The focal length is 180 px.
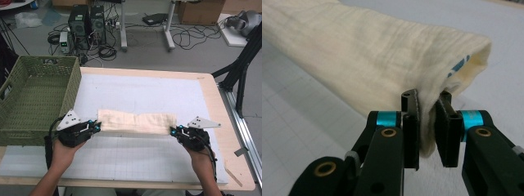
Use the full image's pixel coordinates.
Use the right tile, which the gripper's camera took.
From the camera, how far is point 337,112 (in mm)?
207

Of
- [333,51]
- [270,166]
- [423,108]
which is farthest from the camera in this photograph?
[270,166]

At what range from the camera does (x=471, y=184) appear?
0.065m

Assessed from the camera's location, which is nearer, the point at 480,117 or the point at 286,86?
the point at 480,117

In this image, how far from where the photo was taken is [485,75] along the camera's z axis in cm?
21.7

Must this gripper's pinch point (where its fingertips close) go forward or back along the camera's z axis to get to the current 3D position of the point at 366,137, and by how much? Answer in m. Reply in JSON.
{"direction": "back", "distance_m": 0.038}

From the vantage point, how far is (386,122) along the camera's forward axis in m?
0.079

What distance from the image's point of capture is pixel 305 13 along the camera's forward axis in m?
0.176

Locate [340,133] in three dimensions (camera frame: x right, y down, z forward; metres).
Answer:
(-0.053, 0.037, 0.188)

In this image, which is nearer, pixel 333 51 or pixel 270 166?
pixel 333 51

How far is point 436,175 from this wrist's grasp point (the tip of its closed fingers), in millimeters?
74

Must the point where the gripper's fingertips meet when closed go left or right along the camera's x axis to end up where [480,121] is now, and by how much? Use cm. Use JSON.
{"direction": "right", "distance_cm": 2.1}

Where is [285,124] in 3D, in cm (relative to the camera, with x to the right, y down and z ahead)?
(-11.8, 2.9, 20.4)

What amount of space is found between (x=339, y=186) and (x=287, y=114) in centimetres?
19.5

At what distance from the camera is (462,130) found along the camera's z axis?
0.247 ft

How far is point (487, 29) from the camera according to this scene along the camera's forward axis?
11.04 inches

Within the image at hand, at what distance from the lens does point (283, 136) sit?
194 millimetres

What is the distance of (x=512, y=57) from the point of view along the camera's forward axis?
233 millimetres

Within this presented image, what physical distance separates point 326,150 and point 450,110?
141 millimetres

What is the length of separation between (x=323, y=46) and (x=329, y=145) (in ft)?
0.311

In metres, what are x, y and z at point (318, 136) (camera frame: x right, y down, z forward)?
(-0.077, 0.040, 0.189)

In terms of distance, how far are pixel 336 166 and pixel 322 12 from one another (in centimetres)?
16.4

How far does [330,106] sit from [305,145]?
4.9 cm

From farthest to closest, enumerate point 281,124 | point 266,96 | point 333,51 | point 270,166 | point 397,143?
1. point 266,96
2. point 281,124
3. point 270,166
4. point 333,51
5. point 397,143

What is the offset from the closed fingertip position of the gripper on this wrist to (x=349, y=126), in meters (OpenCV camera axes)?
(-0.063, 0.024, 0.082)

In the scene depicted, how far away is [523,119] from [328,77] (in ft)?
0.625

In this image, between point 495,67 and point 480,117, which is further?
point 495,67
